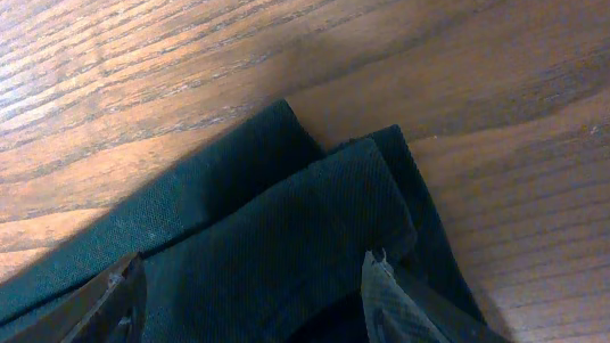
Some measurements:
Operator: Ignoring left-right and up-down, how far ahead of the fingers along the tool axis is the fabric at (253, 226)?
Robot: 2.6 cm
